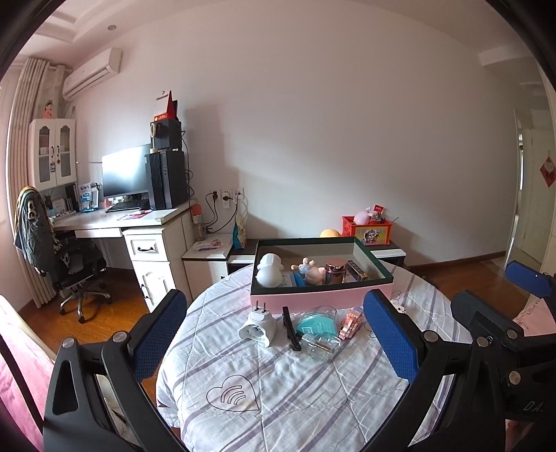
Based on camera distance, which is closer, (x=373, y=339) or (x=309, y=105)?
(x=373, y=339)

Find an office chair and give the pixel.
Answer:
[70,264]

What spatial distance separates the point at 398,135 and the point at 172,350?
1.80 m

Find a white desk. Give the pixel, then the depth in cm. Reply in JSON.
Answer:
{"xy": [139, 223], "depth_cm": 101.3}

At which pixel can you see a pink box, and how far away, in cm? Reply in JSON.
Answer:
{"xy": [323, 297], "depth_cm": 36.2}

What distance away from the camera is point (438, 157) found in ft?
4.46

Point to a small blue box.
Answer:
(358, 271)

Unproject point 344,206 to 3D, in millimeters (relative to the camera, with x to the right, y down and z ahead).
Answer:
(518, -165, 1505)

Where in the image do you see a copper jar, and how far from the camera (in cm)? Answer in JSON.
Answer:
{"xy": [335, 271], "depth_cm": 39.2}

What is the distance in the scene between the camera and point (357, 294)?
1.190 ft

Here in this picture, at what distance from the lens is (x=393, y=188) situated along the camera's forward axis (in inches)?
57.23

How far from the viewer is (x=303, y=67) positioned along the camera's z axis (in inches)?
47.97

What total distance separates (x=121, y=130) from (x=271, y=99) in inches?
50.59

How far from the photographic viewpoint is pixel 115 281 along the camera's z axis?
162.5cm

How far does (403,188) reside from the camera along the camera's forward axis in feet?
4.76

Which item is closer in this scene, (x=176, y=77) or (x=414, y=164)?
(x=176, y=77)

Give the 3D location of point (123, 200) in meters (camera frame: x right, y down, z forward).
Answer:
(-1.246, -0.242, 1.449)

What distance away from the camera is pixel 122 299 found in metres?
1.39

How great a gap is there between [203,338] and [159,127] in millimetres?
1277

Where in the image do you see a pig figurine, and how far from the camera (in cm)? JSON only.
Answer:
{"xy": [315, 276], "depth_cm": 42.8}

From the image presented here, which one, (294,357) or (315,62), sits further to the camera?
(315,62)

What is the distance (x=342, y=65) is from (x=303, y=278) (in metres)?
1.59

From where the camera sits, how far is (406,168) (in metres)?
1.41
